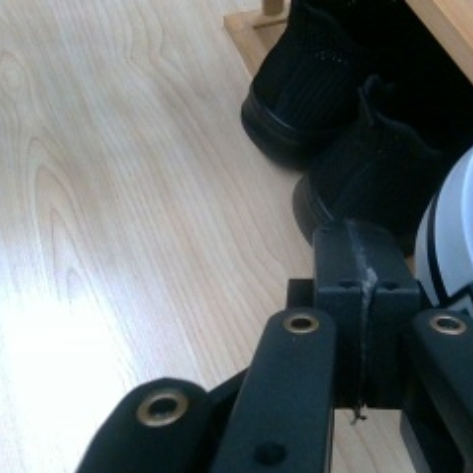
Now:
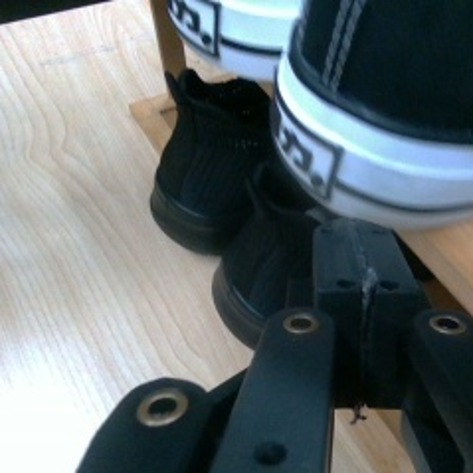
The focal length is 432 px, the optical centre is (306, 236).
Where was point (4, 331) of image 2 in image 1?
[107, 211]
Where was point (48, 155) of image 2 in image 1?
[146, 57]
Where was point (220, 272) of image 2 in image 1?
[305, 183]
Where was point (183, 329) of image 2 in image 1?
[262, 233]
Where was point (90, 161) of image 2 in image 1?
[184, 67]
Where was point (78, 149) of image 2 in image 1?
[174, 55]
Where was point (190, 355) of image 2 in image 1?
[268, 256]
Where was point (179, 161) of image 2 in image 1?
[282, 71]
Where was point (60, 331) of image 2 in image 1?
[154, 219]
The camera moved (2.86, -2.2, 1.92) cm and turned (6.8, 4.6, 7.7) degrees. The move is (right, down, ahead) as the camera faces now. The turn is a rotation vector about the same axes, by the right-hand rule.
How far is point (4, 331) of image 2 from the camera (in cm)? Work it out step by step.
Same point in image 1: (107, 211)
Lens distortion: small
With the camera's turn undone = (107, 211) rotated by (-6.8, -4.6, -7.7) degrees = (64, 293)
Disparity in x = 64 - 4 = 60 px
Pixels from centre = 64 - 306 = -242 px
Depth = (focal length * move right - pixels from centre * move ahead) / disparity = (432 * 2.86 - (-242) * 1.92) / 60 = (1235.52 - (-464.64)) / 60 = 1700.16 / 60 = 28.3 cm
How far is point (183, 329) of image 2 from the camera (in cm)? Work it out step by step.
Same point in image 1: (262, 233)
Lens distortion: small
With the camera's turn undone = (262, 233) rotated by (-6.8, -4.6, -7.7) degrees = (230, 293)
Disparity in x = 230 - 183 = 47 px
Pixels from centre = 230 - 306 = -76 px
Depth = (focal length * move right - pixels from centre * move ahead) / disparity = (432 * 2.86 - (-76) * 1.92) / 47 = (1235.52 - (-145.92)) / 47 = 1381.44 / 47 = 29.4 cm
